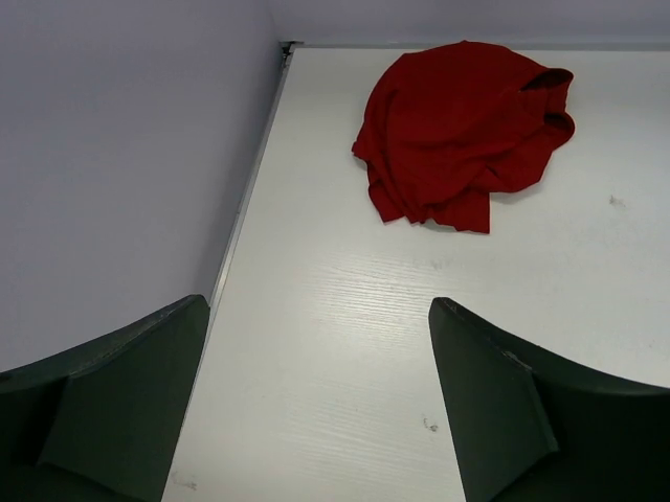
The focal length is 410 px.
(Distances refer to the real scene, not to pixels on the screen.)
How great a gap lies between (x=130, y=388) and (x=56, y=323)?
0.991ft

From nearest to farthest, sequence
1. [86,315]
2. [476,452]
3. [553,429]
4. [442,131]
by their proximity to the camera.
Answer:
[553,429] → [476,452] → [86,315] → [442,131]

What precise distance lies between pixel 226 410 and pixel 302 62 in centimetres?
55.0

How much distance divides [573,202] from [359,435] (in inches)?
15.07

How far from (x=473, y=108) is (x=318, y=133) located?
0.740 feet

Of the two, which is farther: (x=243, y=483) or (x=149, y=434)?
(x=243, y=483)

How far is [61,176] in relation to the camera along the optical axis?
0.325 meters

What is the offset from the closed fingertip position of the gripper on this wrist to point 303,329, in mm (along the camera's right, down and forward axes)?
(-29, 72, 354)

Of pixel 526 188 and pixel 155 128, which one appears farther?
pixel 526 188

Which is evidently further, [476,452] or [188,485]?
[188,485]

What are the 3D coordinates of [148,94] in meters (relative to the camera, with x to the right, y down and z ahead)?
(-0.185, -0.165, 0.409)

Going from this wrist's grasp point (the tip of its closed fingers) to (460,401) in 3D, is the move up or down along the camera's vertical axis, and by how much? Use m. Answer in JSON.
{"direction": "down", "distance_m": 0.023}

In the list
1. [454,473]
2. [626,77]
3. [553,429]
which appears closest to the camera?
[553,429]

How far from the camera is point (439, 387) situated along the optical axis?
0.451 meters

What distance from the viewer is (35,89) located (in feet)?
0.969

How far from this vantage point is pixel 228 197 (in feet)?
1.945

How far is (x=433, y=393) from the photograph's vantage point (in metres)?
0.450

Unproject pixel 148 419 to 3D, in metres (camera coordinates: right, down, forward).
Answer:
(-0.047, 0.042, 0.105)

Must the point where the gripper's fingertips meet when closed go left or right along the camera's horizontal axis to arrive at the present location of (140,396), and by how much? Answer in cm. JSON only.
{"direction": "left", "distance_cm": 4.2}

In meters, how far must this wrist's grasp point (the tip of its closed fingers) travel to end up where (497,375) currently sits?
0.074

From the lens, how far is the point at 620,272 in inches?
18.29

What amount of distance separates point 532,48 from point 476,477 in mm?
683

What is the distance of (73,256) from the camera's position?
346mm

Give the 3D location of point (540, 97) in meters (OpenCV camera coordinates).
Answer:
(0.264, -0.201, 0.509)

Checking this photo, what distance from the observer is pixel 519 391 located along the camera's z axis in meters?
0.078

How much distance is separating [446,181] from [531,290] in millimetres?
165

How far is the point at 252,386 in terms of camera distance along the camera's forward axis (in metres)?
0.487
